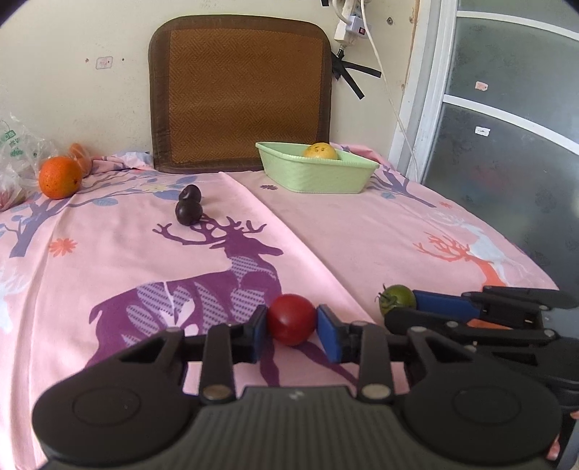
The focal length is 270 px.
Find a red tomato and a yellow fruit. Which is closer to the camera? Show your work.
Red tomato: at (292, 317), depth ≈ 13.9 cm
Yellow fruit: at (318, 150), depth ≈ 46.3 cm
Depths: 13.9 < 46.3
Closer: red tomato
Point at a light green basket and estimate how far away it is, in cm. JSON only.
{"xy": [346, 175], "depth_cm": 38.4}
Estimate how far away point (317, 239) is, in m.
0.263
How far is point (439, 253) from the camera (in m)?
0.288
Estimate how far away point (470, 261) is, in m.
0.280
